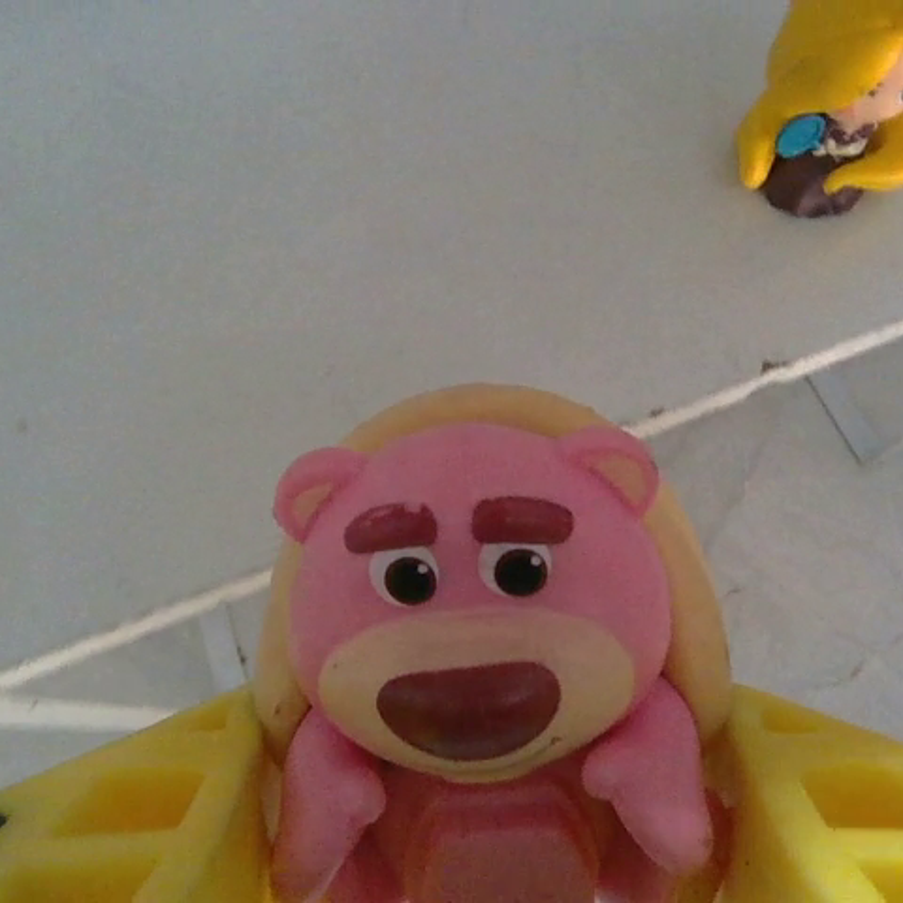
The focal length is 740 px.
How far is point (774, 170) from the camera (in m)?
0.16
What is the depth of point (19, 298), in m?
0.17
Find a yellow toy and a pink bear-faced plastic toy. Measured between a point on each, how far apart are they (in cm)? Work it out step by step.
Yellow toy: pixel (836, 130), depth ≈ 15.1 cm
Pink bear-faced plastic toy: pixel (497, 747), depth ≈ 6.0 cm
Gap in the image plane ≈ 11.5 cm
Depth gap = 15.1 − 6.0 = 9.1 cm
Straight-line distance = √(gap in the image plane² + depth gap²) = √(11.5² + 9.1²) = 14.7 cm
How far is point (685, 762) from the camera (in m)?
0.07
